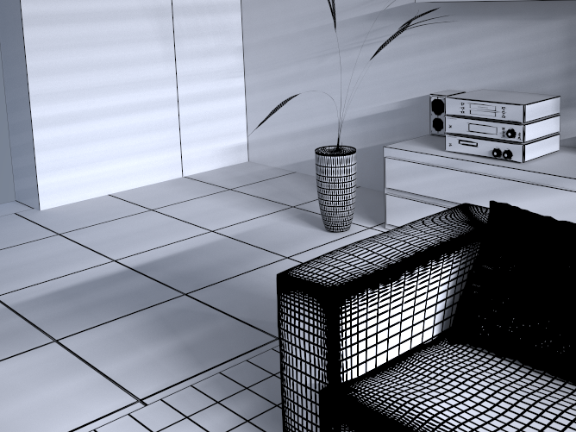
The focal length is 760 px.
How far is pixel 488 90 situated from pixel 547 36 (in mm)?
390

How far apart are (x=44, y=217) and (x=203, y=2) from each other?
184 centimetres

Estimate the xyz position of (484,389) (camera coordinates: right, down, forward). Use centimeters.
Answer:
(48, 42, 197)

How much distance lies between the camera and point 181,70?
5164 millimetres

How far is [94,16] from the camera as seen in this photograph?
4.64m

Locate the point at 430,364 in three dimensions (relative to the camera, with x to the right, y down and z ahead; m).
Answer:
(0.38, 0.39, 2.10)

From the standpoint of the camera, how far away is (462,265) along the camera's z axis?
2.29 metres

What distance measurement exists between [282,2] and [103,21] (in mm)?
1226

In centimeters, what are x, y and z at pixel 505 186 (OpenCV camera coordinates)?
(98, -14, 348)

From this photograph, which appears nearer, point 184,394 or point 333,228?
point 184,394

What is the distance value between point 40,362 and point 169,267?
0.96 metres

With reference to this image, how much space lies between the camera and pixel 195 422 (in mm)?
2424

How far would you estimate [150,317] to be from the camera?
10.3 ft

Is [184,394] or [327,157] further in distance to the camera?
[327,157]

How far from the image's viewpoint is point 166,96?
513 cm

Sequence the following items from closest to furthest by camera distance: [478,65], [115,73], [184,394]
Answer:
[184,394] → [478,65] → [115,73]

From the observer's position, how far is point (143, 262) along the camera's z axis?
3.76m

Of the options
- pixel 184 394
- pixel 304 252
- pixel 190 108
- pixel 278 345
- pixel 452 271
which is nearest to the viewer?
pixel 452 271

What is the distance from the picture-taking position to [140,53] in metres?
4.92

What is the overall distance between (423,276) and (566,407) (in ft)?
1.60

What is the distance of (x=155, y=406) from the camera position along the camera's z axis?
2513 mm

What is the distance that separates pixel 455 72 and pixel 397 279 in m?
2.41

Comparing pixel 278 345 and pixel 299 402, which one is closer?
pixel 299 402
